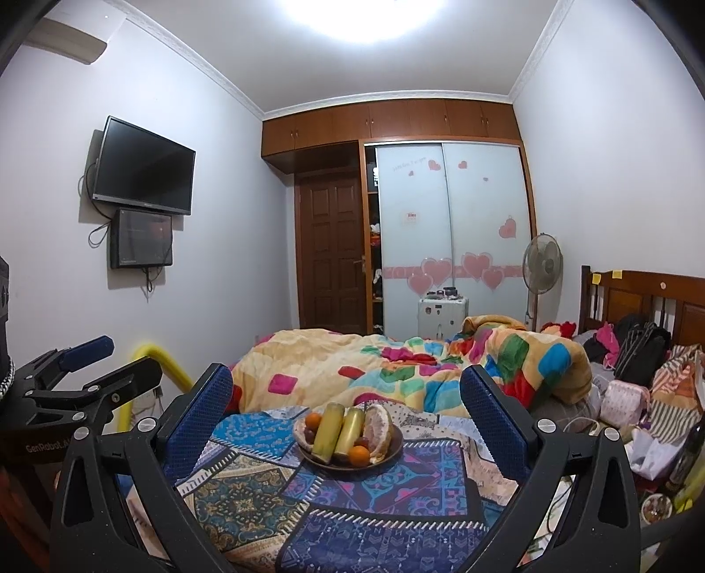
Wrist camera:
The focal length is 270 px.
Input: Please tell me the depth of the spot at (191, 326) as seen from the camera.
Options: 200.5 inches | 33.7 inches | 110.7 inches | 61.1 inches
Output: 61.1 inches
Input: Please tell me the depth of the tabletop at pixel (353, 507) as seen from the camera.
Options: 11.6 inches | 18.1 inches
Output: 11.6 inches
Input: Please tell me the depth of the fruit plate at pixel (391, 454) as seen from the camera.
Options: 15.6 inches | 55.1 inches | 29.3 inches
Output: 15.6 inches
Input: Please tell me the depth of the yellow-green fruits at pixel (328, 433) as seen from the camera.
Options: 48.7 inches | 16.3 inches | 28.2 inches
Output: 16.3 inches
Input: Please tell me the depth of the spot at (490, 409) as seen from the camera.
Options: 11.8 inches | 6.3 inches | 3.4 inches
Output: 3.4 inches
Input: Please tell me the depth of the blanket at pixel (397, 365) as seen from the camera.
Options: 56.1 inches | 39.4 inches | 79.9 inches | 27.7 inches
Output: 39.4 inches
